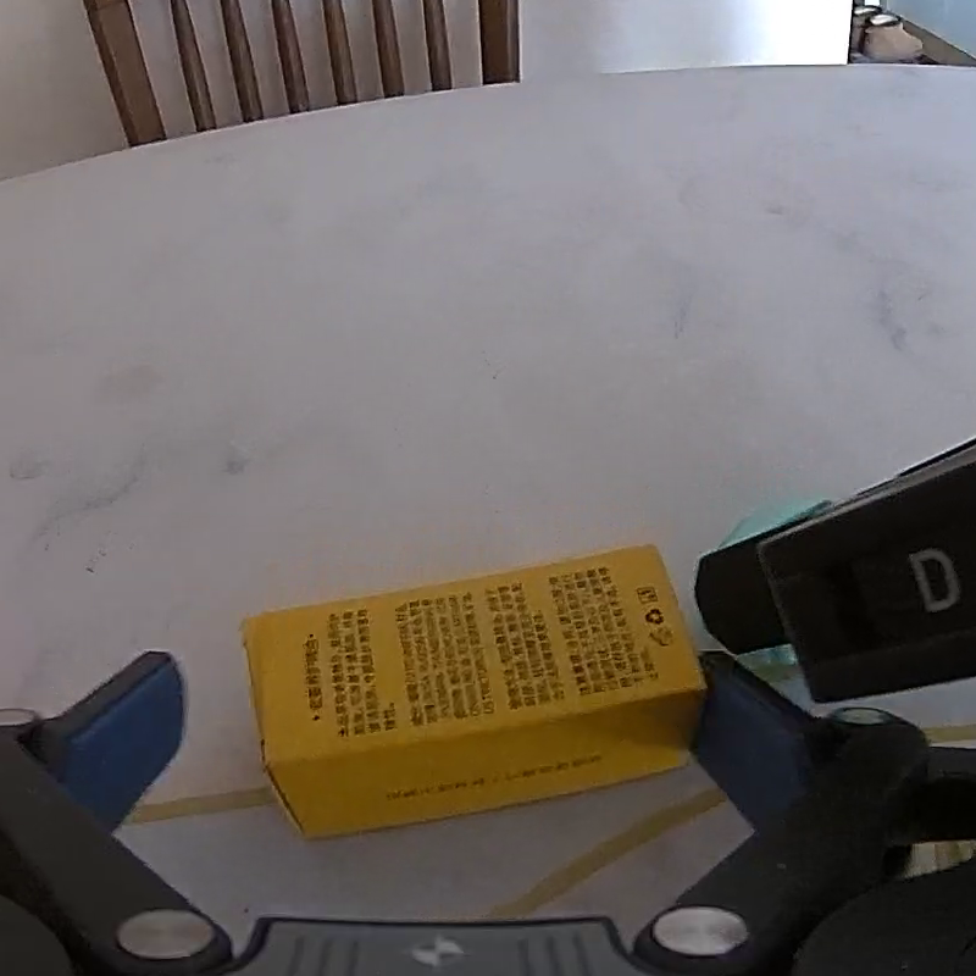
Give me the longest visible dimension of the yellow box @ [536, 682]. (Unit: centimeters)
~6.9 cm
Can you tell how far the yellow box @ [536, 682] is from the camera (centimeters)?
~13.8 cm
